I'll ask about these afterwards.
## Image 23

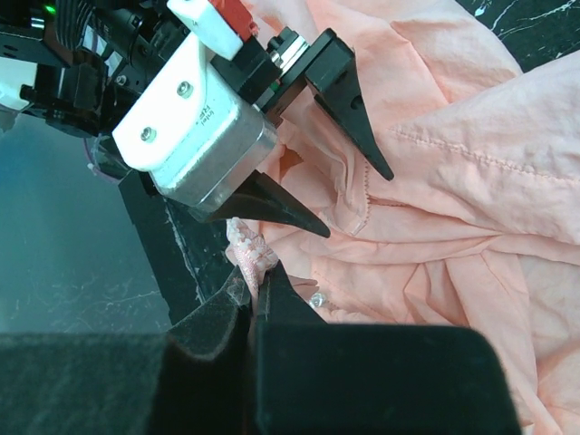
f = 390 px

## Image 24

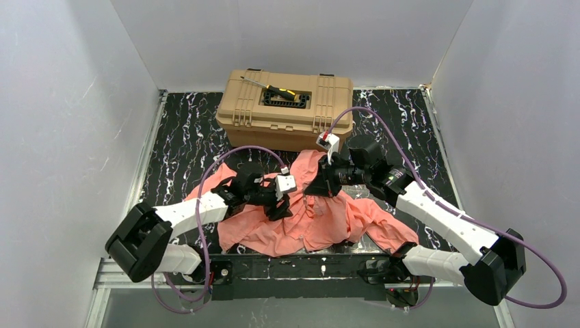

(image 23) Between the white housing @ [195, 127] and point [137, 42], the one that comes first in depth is the white housing @ [195, 127].
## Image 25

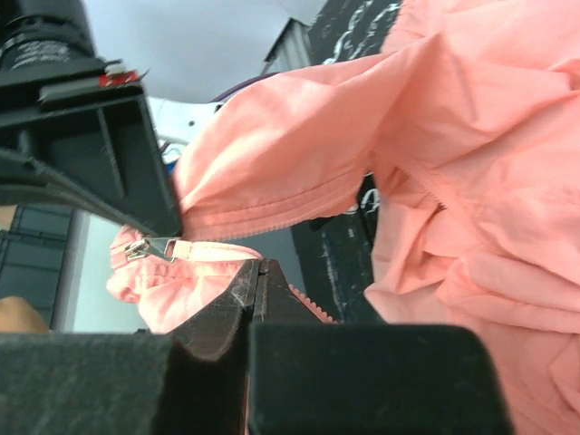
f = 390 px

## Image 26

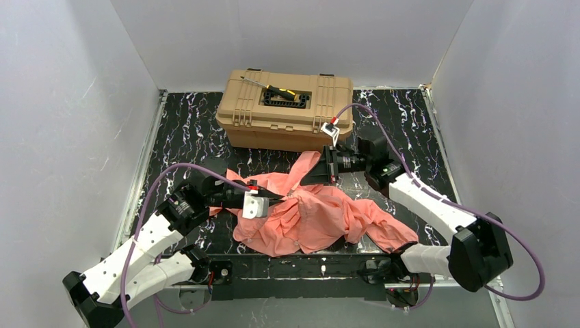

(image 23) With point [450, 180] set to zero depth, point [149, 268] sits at 20 cm.
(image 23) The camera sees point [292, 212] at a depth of 25 cm.
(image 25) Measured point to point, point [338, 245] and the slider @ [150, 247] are 32 cm apart.
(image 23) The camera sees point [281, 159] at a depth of 35 cm.
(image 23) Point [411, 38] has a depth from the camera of 29 cm.
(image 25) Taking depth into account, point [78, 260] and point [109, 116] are 240 cm apart.
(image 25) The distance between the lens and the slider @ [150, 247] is 19 cm.
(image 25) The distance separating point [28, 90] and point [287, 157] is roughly 13 cm.
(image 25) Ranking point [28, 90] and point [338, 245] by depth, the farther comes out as point [338, 245].
